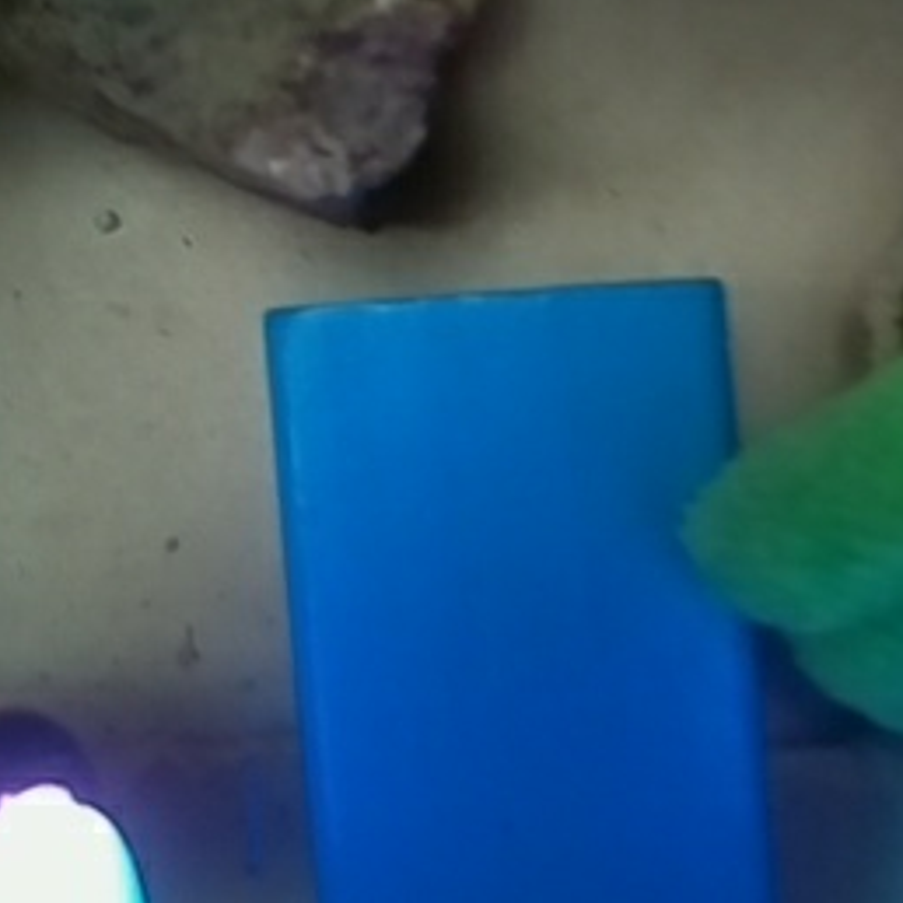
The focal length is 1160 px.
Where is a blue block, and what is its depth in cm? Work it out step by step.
Location: (526, 691)
Opposite edges: (311, 769), (761, 730)
Span in pixels = √((761 − 311)² + (769 − 730)²) = 452 px
Physical span ≈ 2.9 cm
Depth = focal length × physical span ÷ span in pixels = 1160 × 2.9 ÷ 452 = 7.4 cm
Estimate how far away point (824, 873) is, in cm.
9.0
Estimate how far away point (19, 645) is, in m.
0.087
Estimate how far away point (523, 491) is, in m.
0.076
